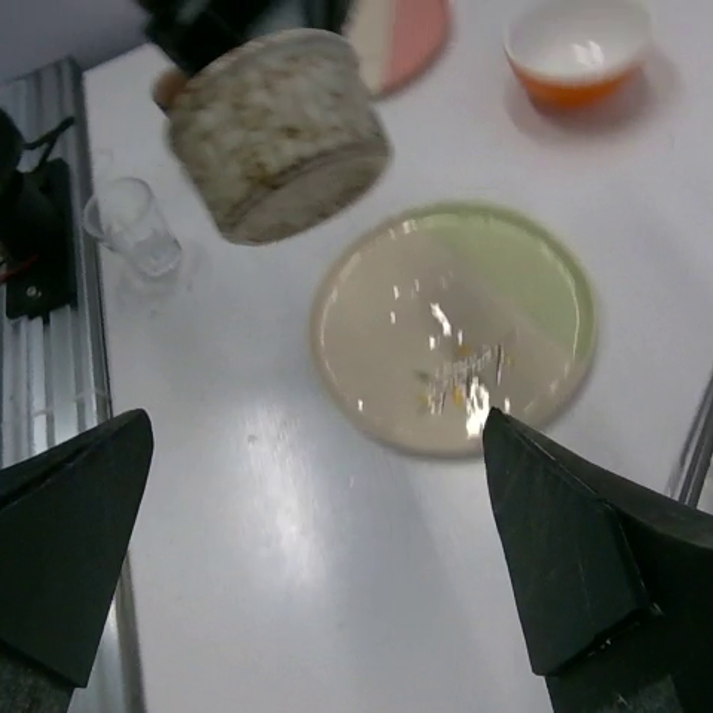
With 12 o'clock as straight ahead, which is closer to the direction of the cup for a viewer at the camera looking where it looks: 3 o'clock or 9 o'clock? 9 o'clock
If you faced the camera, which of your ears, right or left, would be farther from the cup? Left
